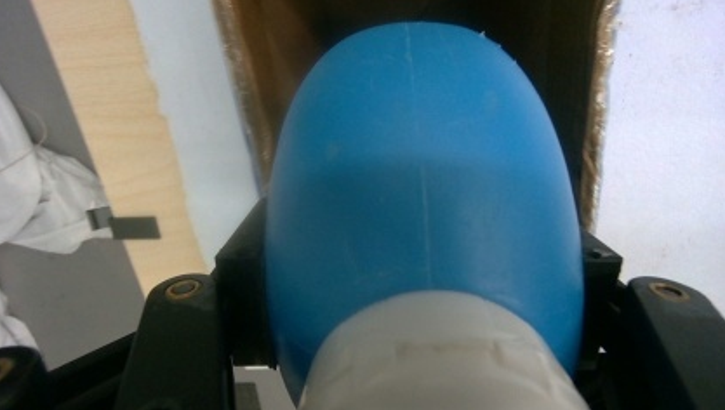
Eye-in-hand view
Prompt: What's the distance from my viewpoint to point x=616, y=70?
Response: It's 0.242m away.

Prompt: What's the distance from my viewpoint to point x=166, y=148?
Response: It's 0.302m away.

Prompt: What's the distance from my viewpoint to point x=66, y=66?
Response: It's 0.289m away.

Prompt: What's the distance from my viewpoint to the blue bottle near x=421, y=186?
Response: It's 0.067m away.

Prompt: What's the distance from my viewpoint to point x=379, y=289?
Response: It's 0.064m away.

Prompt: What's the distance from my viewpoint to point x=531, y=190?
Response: It's 0.070m away.

